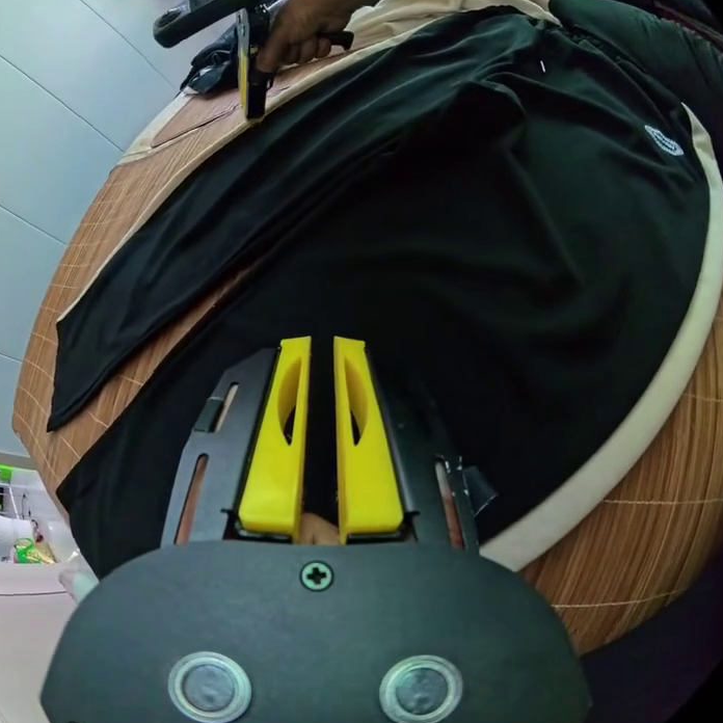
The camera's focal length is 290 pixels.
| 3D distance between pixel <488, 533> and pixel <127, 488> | 13.7 inches |
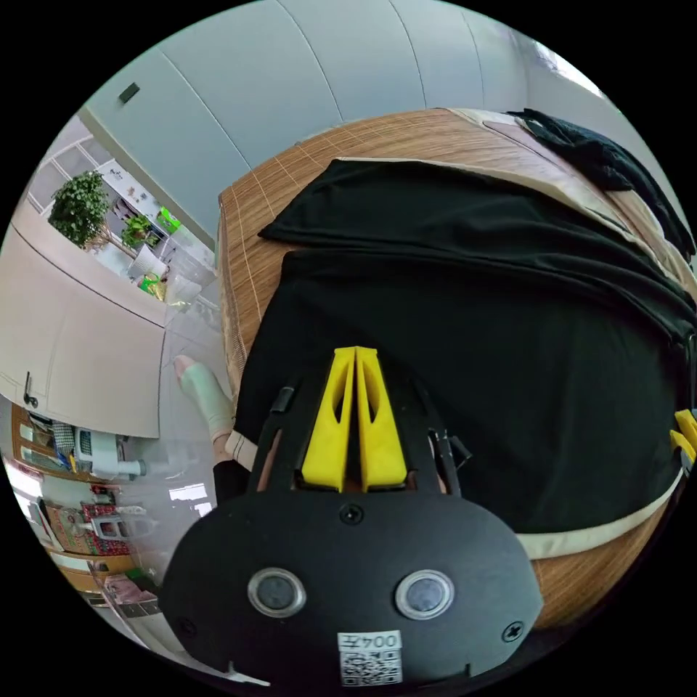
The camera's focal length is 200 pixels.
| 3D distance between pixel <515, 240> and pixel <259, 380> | 13.8 inches |
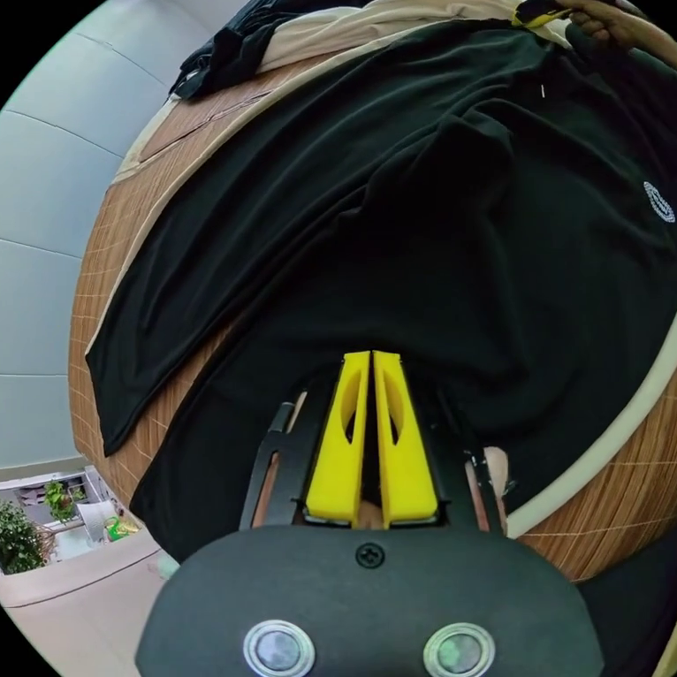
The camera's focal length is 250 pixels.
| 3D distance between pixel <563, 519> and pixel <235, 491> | 13.4 inches |
